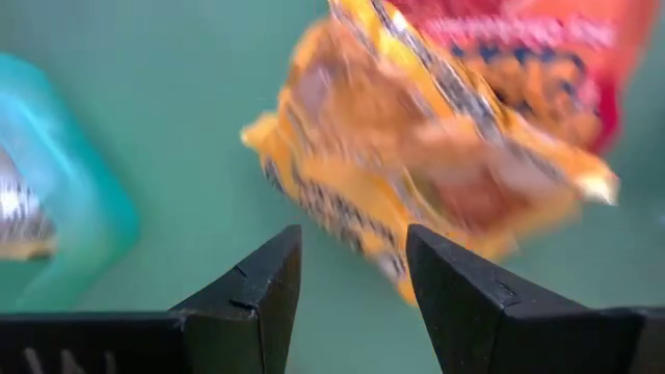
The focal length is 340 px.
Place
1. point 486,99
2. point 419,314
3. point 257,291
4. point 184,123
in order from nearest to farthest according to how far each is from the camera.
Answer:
point 257,291 < point 486,99 < point 419,314 < point 184,123

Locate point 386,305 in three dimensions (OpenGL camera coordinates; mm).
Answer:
(34, -73, -209)

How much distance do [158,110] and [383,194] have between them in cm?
18.8

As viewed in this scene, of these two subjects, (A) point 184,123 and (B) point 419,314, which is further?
(A) point 184,123

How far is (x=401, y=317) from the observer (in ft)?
0.678

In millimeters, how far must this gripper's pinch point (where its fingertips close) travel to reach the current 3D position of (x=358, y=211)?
44

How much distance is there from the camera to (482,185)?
0.420 ft

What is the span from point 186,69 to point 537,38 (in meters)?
0.214

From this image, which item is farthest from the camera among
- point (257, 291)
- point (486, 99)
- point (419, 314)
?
point (419, 314)

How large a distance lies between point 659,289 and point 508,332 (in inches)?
7.40

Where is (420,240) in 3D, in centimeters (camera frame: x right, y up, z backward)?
(2.4, -1.4, -9.3)

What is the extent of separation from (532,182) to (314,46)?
99 mm

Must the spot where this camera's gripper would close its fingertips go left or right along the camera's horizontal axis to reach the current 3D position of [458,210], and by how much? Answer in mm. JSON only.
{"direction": "right", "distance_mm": 42}

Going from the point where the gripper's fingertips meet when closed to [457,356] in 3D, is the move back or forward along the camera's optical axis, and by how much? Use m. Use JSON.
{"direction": "back", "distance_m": 0.035}

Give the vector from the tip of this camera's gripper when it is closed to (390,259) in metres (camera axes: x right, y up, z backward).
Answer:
(0.017, -0.016, -0.053)

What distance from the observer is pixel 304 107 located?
0.146 m

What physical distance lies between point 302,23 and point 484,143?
0.152 metres

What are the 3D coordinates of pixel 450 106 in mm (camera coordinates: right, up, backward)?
(43, 29, -120)

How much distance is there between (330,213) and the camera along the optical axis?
0.157 meters

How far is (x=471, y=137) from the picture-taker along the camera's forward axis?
119 millimetres

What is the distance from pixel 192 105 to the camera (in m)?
0.236

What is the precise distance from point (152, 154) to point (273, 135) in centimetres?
13.7

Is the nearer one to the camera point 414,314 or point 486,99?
point 486,99

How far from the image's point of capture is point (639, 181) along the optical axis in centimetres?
17.6

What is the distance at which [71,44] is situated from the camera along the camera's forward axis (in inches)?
10.22

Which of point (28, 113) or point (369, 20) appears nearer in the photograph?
point (369, 20)

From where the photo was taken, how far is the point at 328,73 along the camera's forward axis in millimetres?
137
